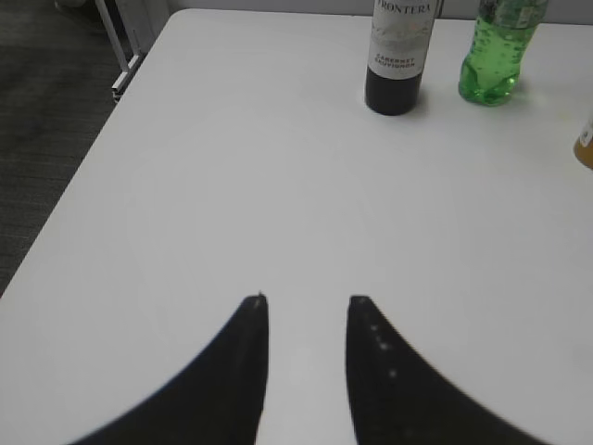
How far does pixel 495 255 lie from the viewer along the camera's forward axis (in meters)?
0.396

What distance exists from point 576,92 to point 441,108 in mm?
159

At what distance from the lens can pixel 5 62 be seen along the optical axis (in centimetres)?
200.3

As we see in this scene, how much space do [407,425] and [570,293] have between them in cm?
36.9

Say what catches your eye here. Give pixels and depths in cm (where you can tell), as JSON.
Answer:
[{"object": "juice bottle", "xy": [584, 149]}, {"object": "wine bottle", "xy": [398, 56], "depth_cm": 45.2}]

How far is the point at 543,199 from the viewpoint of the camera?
43.4 centimetres

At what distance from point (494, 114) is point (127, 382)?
455 millimetres

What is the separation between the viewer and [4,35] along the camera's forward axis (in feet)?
7.091

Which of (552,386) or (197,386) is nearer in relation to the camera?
(197,386)

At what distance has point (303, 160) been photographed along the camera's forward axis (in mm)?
485

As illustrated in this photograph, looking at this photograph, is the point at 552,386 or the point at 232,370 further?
the point at 552,386

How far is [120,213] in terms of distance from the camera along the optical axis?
1.472ft

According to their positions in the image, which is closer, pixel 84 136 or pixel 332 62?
pixel 332 62

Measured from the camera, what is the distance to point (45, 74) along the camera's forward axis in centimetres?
192.4

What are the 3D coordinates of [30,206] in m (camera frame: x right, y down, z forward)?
(-0.845, -0.010, 1.443)

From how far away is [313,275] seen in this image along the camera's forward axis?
39.3 cm

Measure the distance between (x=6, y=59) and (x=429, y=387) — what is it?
96.12 inches

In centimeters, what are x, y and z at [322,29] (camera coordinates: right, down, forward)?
(3.4, -25.8, 65.4)
